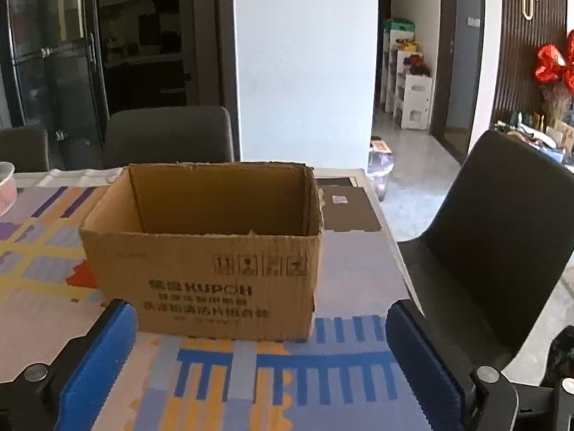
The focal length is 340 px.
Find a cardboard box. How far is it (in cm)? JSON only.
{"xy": [210, 260], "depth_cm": 29.6}
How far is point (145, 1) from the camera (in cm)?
168.3
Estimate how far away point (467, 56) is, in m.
2.687
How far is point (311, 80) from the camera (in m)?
1.376
